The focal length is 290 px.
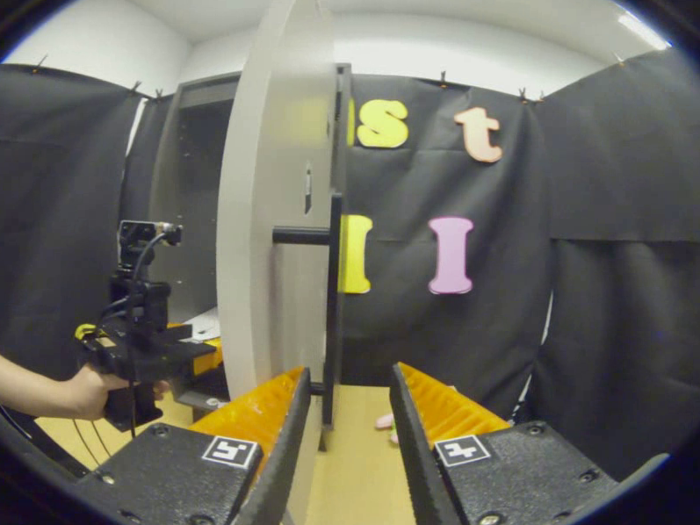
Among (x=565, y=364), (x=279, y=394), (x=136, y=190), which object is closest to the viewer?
(x=279, y=394)

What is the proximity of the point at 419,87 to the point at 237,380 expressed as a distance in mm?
976

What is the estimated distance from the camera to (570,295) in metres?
0.637

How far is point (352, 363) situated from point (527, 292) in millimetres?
555

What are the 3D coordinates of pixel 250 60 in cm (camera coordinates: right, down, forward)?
(-5.2, -12.2, 10.6)

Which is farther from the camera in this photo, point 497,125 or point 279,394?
point 497,125

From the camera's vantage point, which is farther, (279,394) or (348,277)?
(348,277)

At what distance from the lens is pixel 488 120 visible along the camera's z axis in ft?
2.320

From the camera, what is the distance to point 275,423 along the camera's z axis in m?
0.079

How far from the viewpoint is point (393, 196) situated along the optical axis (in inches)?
29.00

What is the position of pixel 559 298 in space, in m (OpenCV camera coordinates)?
(0.639, 0.127, 0.682)

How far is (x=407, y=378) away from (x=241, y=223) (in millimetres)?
107

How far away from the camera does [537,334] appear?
2.289ft

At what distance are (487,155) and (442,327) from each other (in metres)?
0.581

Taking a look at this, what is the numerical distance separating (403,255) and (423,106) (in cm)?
53.2

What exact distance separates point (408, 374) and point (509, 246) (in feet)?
2.407

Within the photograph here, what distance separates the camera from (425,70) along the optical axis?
74.7 cm

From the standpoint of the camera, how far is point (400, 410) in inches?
3.78

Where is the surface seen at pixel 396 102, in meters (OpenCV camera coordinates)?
(0.147, -0.562, 0.735)

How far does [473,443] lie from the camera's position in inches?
2.19

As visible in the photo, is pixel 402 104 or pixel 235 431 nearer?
pixel 235 431

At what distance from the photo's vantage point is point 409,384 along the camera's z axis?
10.9 cm

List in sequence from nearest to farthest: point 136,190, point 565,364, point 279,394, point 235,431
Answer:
point 235,431 < point 279,394 < point 565,364 < point 136,190
